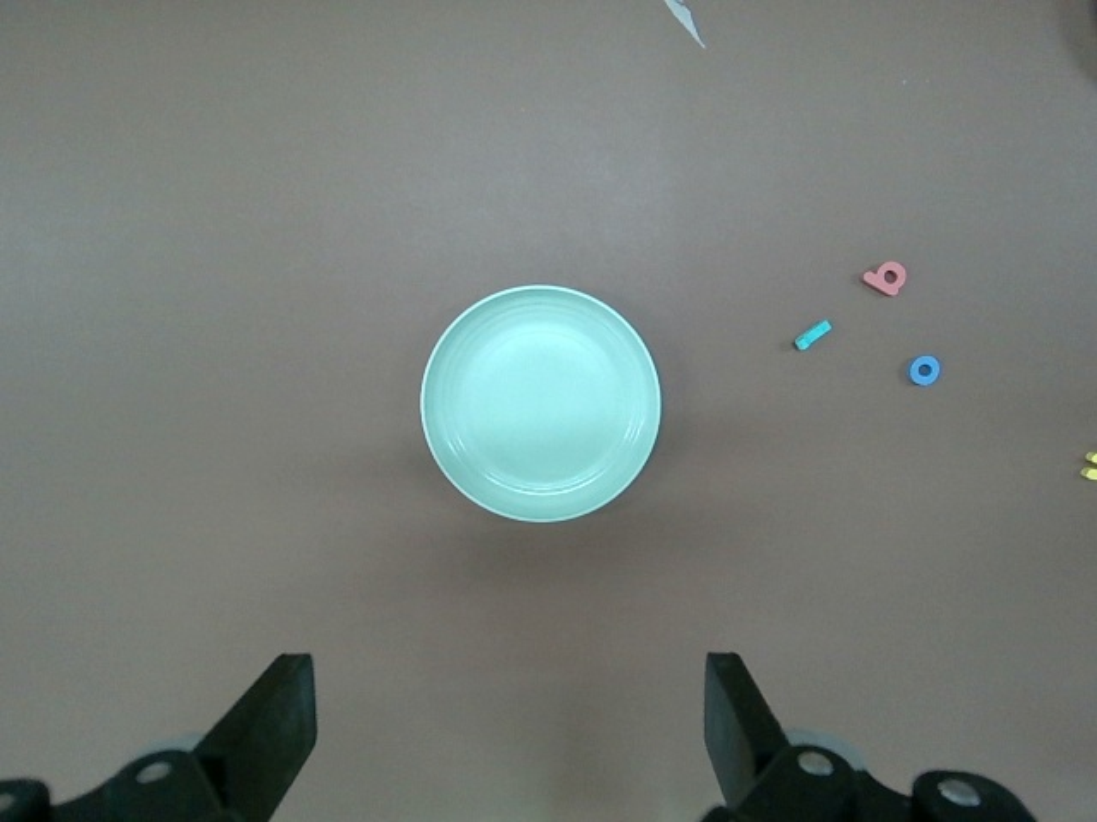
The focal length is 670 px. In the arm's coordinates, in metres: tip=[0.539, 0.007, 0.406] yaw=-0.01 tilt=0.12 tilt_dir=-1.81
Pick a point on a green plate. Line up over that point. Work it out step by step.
Green plate: pixel (539, 403)
Where the gripper would land: (555, 392)
Gap right in the image: about -0.014 m
Gap up in the image: about -0.010 m
Image right, in the arm's axes = (cos(yaw), sin(yaw)) = (cos(-0.01), sin(-0.01)) = (1.000, -0.010)
Image up, in the arm's axes = (-sin(yaw), cos(yaw)) = (0.010, 1.000)
Move = gap right * image right + gap up * image up = -0.014 * (1.000, -0.010) + (-0.010) * (0.010, 1.000) = (-0.014, -0.010) m
New position = tip + move = (0.539, 0.007) + (-0.014, -0.010) = (0.525, -0.003) m
Distance to move = sqrt((-0.014)^2 + (-0.010)^2) = 0.017 m
Lined up to begin with (within 0.02 m)? 0.017 < 0.02, so yes
